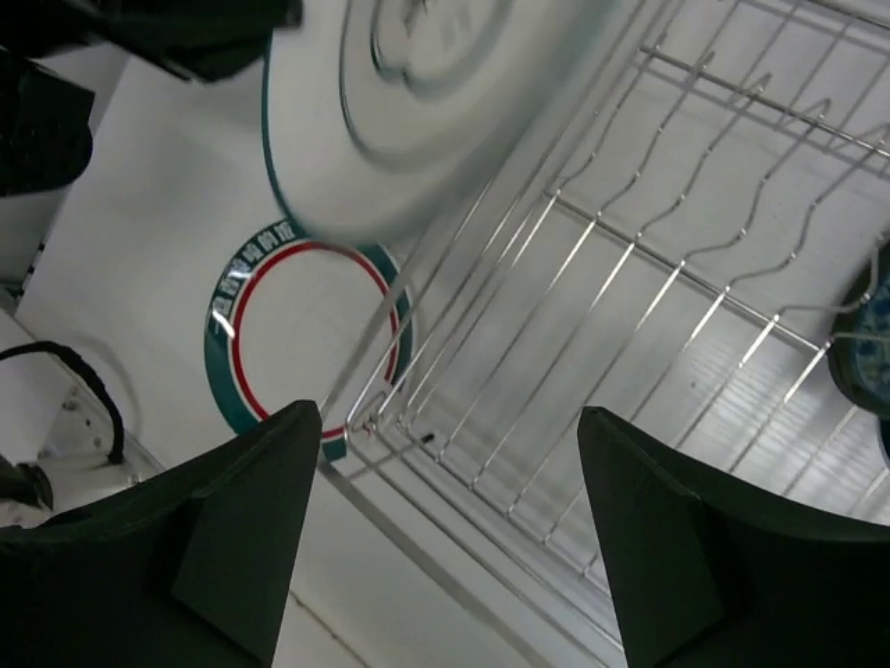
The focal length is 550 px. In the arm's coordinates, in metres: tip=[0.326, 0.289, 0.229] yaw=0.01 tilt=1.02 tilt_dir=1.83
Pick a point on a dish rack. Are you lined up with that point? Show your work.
Dish rack: pixel (677, 244)
Going straight down, the gripper lands at: (579, 410)
Offset right in the picture: about 0.066 m
Offset up in the picture: about 0.107 m
Picture right, in the arm's axes = (cos(yaw), sin(yaw)) = (cos(0.01), sin(0.01)) = (1.000, 0.010)
Picture up, in the arm's axes = (-sin(yaw), cos(yaw)) = (-0.010, 1.000)
Move = offset right * picture right + offset up * picture up = 0.066 * (1.000, 0.010) + 0.107 * (-0.010, 1.000) = (0.065, 0.108) m
New position = tip + move = (0.326, 0.289) + (0.065, 0.108) = (0.391, 0.397) m
Length of the move = sqrt(0.065^2 + 0.108^2) = 0.126 m
Lined up (within 0.02 m)? 0.126 >= 0.02, so no
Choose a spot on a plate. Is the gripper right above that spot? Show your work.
Plate: pixel (363, 100)
Going straight down, the gripper lands at: (579, 410)
Offset right in the picture: about -0.054 m
Offset up in the picture: about 0.128 m
Picture right, in the arm's axes = (cos(yaw), sin(yaw)) = (cos(0.01), sin(0.01)) = (1.000, 0.010)
Picture up, in the arm's axes = (-sin(yaw), cos(yaw)) = (-0.010, 1.000)
Move = offset right * picture right + offset up * picture up = -0.054 * (1.000, 0.010) + 0.128 * (-0.010, 1.000) = (-0.055, 0.127) m
New position = tip + move = (0.326, 0.289) + (-0.055, 0.127) = (0.271, 0.416) m
Length of the move = sqrt((-0.055)^2 + 0.127^2) = 0.138 m
Lined up (within 0.02 m)? 0.138 >= 0.02, so no
